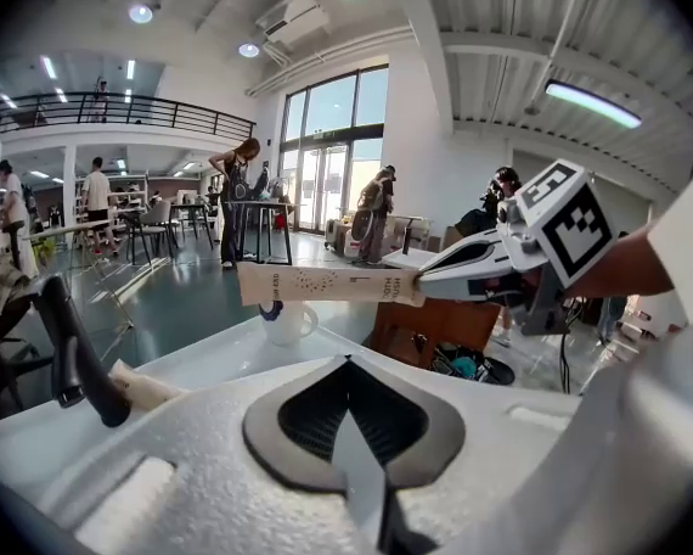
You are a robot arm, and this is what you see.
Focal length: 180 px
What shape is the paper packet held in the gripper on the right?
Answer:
It is a long, narrow rectangle.
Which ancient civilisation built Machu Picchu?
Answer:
The Inca
How far does the cup at (287, 319) sit from the surface at (441, 106), in metres? No need to be exact. Leave out the unit.
Answer:
3.07
Quick one: the surface at (477, 162) or the cup at (287, 319), which is farther out from the camera?
Answer:
surface at (477, 162)
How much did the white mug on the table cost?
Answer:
I can't tell the mug's price from a photo.
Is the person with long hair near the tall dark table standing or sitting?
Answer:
Standing
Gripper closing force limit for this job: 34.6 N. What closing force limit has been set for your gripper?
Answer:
34.6 N
